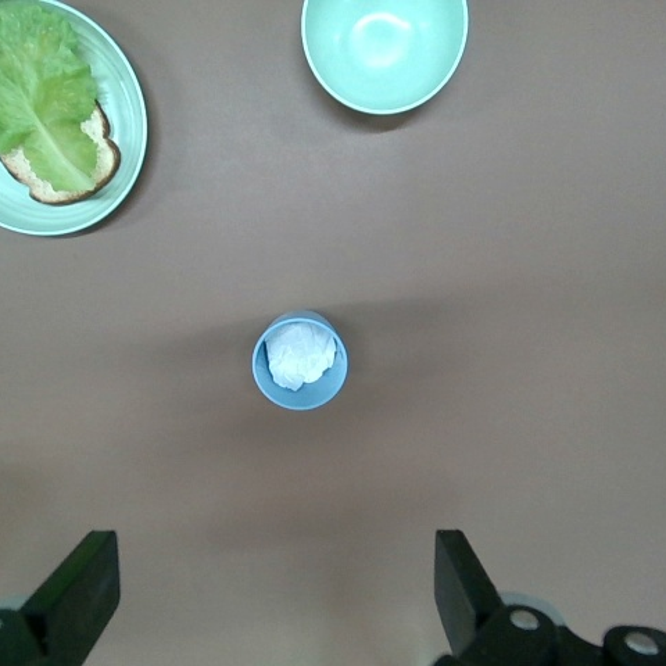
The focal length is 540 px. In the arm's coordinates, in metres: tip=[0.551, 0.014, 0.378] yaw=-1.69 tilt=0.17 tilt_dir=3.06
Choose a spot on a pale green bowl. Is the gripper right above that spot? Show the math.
Pale green bowl: pixel (383, 56)
Going straight down, the gripper lands at: (297, 310)
Error right in the image ≈ 0.082 m
Error up in the image ≈ 0.222 m
Image right, in the arm's axes = (cos(yaw), sin(yaw)) = (cos(-1.69), sin(-1.69)) = (-0.119, -0.993)
Image up, in the arm's axes = (-sin(yaw), cos(yaw)) = (0.993, -0.119)
Move = error right * image right + error up * image up = 0.082 * (-0.119, -0.993) + 0.222 * (0.993, -0.119) = (0.211, -0.108) m
Target = tip + move = (0.551, 0.014) + (0.211, -0.108) = (0.762, -0.094) m
Distance to move = sqrt(0.211^2 + (-0.108)^2) = 0.237 m
Lined up (within 0.02 m)? 0.237 >= 0.02, so no
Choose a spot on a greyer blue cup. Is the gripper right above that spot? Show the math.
Greyer blue cup: pixel (315, 394)
Going straight down, the gripper lands at: (297, 310)
Error right in the image ≈ 0.014 m
Error up in the image ≈ -0.070 m
Image right, in the arm's axes = (cos(yaw), sin(yaw)) = (cos(-1.69), sin(-1.69)) = (-0.119, -0.993)
Image up, in the arm's axes = (-sin(yaw), cos(yaw)) = (0.993, -0.119)
Move = error right * image right + error up * image up = 0.014 * (-0.119, -0.993) + (-0.070) * (0.993, -0.119) = (-0.071, -0.006) m
Target = tip + move = (0.551, 0.014) + (-0.071, -0.006) = (0.480, 0.008) m
Distance to move = sqrt((-0.071)^2 + (-0.006)^2) = 0.071 m
Lined up (within 0.02 m)? 0.071 >= 0.02, so no
